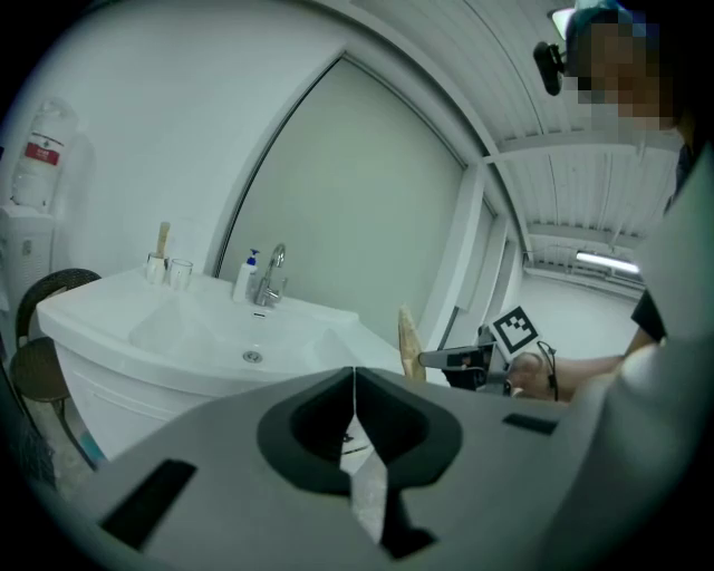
Q1. How far apart, point to point, are the spot at column 343, row 189 and the spot at column 469, row 323? Give it in centimeters. A rough figure will do.
A1. 217cm.

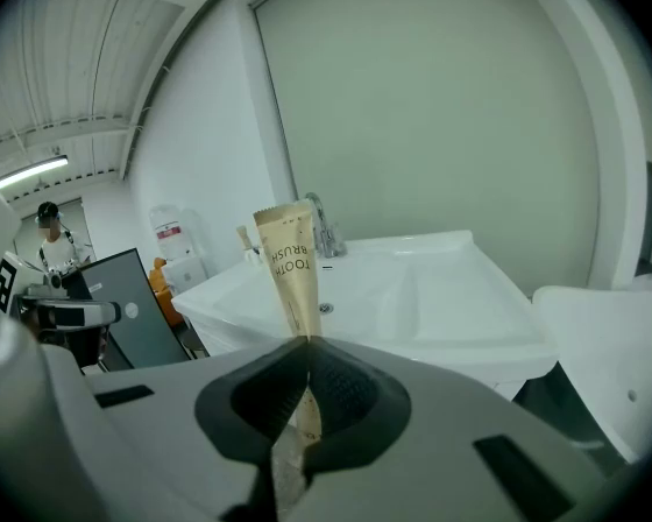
Q2. How far apart, point to point, are the spot at column 429, row 124 and the spot at column 160, row 157? Give it in centimeters. A rough figure will do.
A2. 206cm.

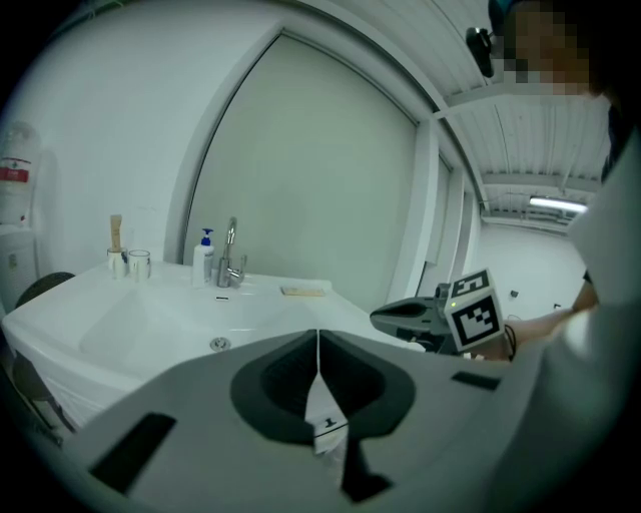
Q3. How far apart, point to point, are the spot at column 267, row 278 and the spot at column 343, row 299? Give it in centimeters. A rough figure will do.
A3. 36cm.

